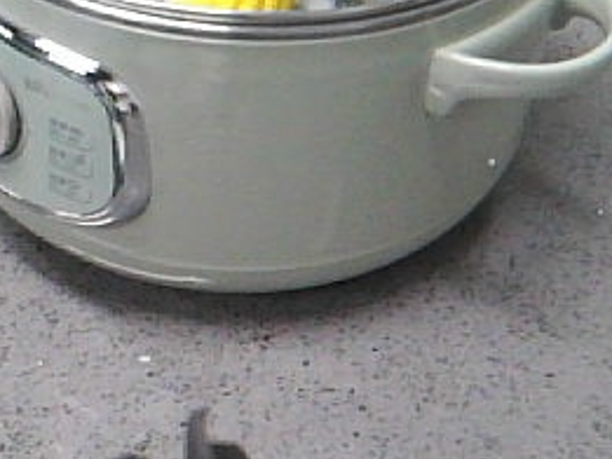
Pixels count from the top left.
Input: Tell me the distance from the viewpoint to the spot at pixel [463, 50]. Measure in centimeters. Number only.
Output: 36.7
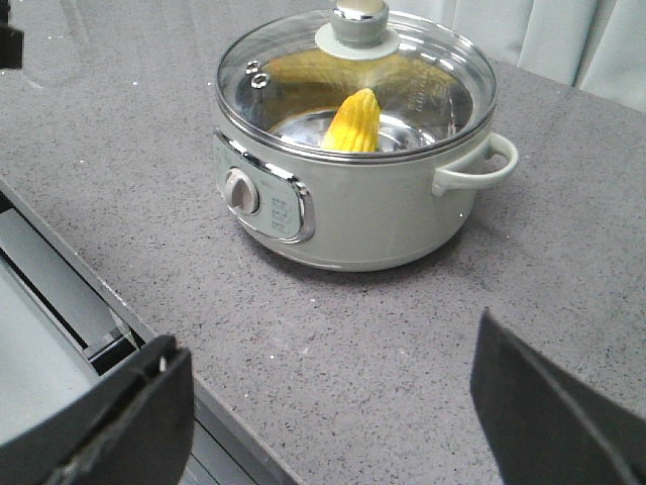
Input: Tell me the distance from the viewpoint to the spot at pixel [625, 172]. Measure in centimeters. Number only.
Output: 56.2
